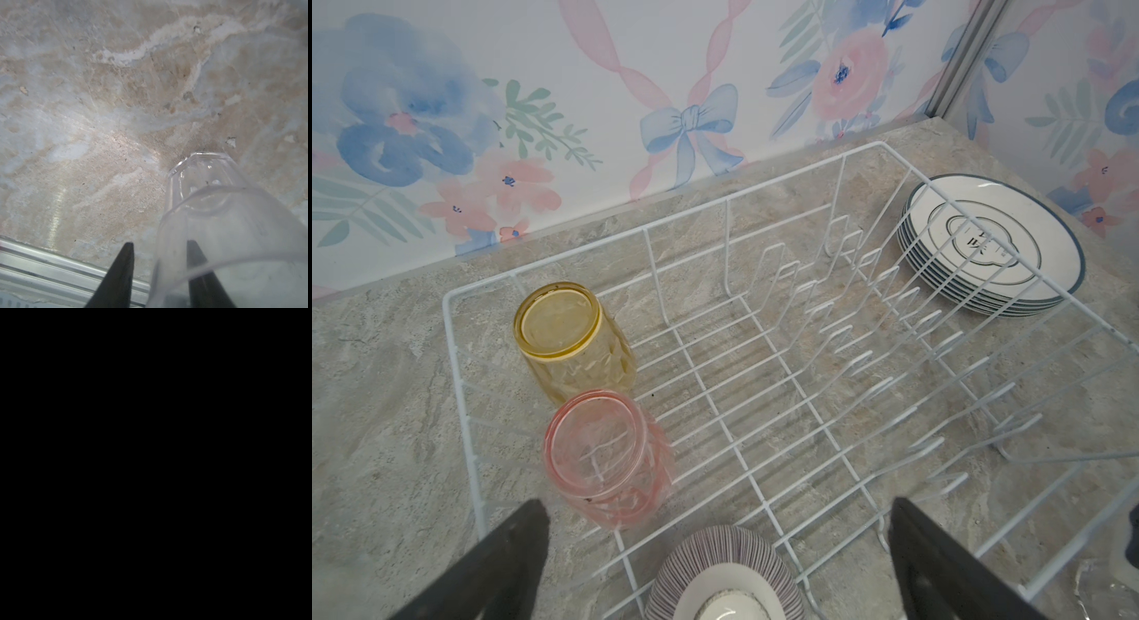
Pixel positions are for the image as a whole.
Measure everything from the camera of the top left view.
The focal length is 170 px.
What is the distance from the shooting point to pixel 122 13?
0.102 meters

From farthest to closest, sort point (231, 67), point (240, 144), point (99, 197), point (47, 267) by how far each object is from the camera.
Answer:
point (47, 267)
point (99, 197)
point (240, 144)
point (231, 67)

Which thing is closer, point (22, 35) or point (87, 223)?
point (22, 35)

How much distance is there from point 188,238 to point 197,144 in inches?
2.72

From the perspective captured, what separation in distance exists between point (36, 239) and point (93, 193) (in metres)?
0.090

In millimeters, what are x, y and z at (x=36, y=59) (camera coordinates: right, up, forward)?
(-76, 58, 115)

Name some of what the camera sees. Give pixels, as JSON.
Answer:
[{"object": "clear glass", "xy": [233, 218]}]

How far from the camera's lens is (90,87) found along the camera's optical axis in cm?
12.0

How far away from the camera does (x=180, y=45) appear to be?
0.348 ft

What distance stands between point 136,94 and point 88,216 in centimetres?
11.7

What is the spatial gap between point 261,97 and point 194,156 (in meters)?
0.060

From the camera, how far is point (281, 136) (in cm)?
12.6

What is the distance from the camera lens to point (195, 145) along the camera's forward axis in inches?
5.21

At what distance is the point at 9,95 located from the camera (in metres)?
0.125

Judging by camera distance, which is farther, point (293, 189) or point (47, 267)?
point (47, 267)

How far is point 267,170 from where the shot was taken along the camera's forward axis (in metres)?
0.137

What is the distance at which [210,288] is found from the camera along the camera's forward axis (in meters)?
0.062

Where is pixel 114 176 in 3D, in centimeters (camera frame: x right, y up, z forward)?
(-3.3, -1.8, 14.8)
